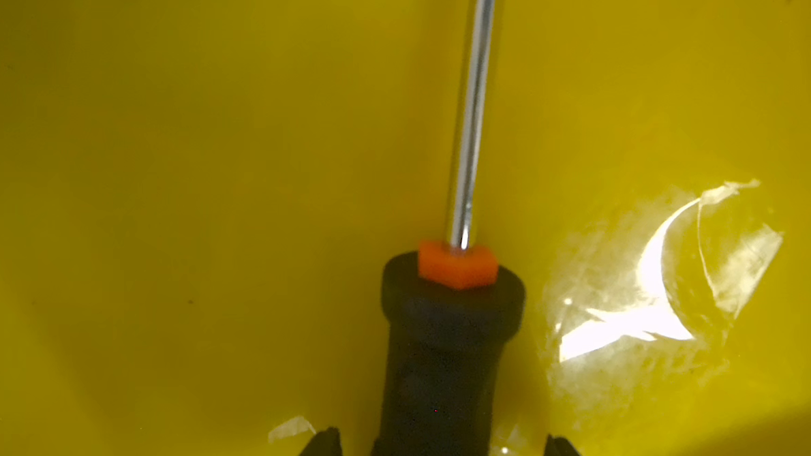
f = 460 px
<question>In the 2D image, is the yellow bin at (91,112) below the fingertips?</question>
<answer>No</answer>
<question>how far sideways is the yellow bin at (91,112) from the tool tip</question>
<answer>Left 6.6 centimeters</answer>
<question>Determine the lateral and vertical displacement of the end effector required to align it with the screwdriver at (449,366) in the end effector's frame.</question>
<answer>Right 0.0 centimeters and up 2.6 centimeters</answer>
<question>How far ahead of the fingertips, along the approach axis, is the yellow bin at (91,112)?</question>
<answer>2.0 centimeters</answer>
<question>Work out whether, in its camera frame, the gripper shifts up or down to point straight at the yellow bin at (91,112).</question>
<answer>Up</answer>
